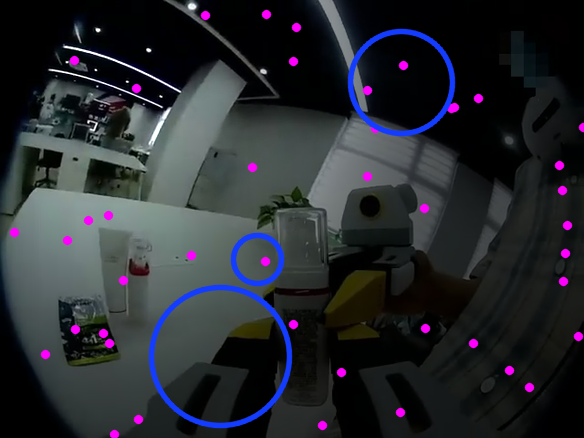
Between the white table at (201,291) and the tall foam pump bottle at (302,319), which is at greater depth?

The white table lies farther out.

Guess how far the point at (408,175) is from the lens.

The camera is 220.2 cm from the point at (408,175).

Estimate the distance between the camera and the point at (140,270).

It's 22.3 cm away.

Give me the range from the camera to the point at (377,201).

18.1 cm, roughly.

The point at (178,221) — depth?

Somewhere near 79.7 cm.

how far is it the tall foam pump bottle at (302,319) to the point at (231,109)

My estimate is 430.1 cm.

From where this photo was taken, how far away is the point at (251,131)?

Estimated at 299.1 cm.

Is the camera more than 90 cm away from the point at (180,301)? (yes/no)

no

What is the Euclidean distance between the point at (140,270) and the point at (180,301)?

roughly 17.7 cm

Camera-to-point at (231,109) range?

Looks like 322.6 cm.

